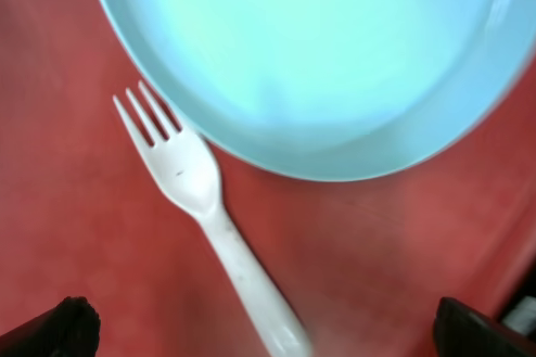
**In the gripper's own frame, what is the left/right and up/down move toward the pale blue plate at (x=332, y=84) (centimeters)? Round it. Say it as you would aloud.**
Right: three centimetres / up: five centimetres

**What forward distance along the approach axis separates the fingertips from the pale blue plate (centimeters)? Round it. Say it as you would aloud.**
Eight centimetres

